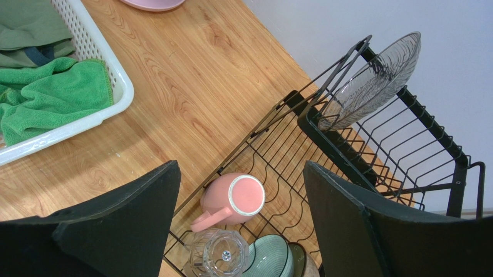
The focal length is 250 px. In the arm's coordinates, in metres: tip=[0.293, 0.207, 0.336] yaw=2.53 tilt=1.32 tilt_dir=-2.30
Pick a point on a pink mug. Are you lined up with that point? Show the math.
Pink mug: at (233, 197)
Going straight down, the gripper lands at: (164, 216)
Error right in the picture ≈ 0.073 m
Error up in the picture ≈ 0.017 m
Picture right, in the arm's axes = (cos(yaw), sin(yaw)) = (cos(2.53), sin(2.53)) = (-0.819, 0.574)
Picture up, in the arm's axes = (-sin(yaw), cos(yaw)) = (-0.574, -0.819)
Move = error right × picture right + error up × picture up = 0.073 × (-0.819, 0.574) + 0.017 × (-0.574, -0.819) = (-0.070, 0.028) m
New position = tip + move = (0.293, 0.207) + (-0.070, 0.028) = (0.223, 0.235) m
Distance to move = √((-0.070)² + 0.028²) = 0.075 m
Lined up (within 0.02 m)? 0.075 ≥ 0.02, so no
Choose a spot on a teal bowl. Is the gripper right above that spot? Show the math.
Teal bowl: at (271, 254)
Going straight down, the gripper lands at: (164, 216)
Error right in the picture ≈ 0.171 m
Error up in the picture ≈ -0.058 m
Picture right, in the arm's axes = (cos(yaw), sin(yaw)) = (cos(2.53), sin(2.53)) = (-0.819, 0.574)
Picture up, in the arm's axes = (-sin(yaw), cos(yaw)) = (-0.574, -0.819)
Move = error right × picture right + error up × picture up = 0.171 × (-0.819, 0.574) + (-0.058) × (-0.574, -0.819) = (-0.107, 0.146) m
New position = tip + move = (0.293, 0.207) + (-0.107, 0.146) = (0.186, 0.353) m
Distance to move = √((-0.107)² + 0.146²) = 0.181 m
Lined up (within 0.02 m)? 0.181 ≥ 0.02, so no
